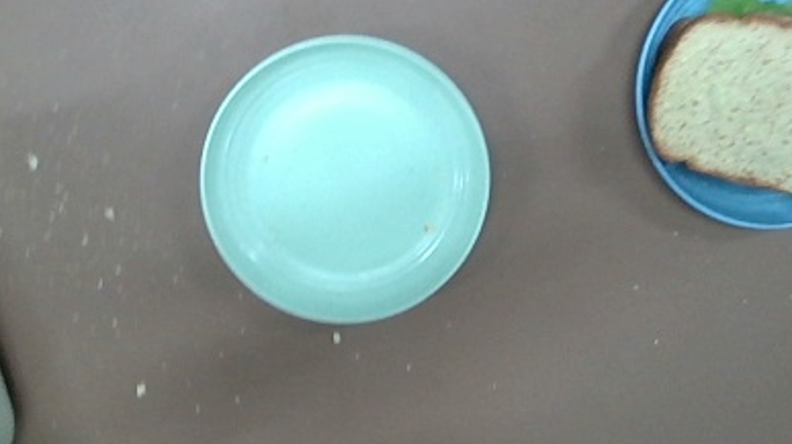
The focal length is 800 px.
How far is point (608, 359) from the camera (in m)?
0.586
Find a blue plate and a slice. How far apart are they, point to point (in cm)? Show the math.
Blue plate: pixel (344, 162), depth: about 56.0 cm
Slice: pixel (766, 101), depth: about 50.4 cm
Gap across the image: about 27.3 cm
Depth gap = 56.0 - 50.4 = 5.6 cm
Total distance = sqrt(gap across the image^2 + depth gap^2) = sqrt(27.3^2 + 5.6^2) = 27.9 cm
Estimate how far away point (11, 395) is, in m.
0.587
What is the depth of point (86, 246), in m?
0.572
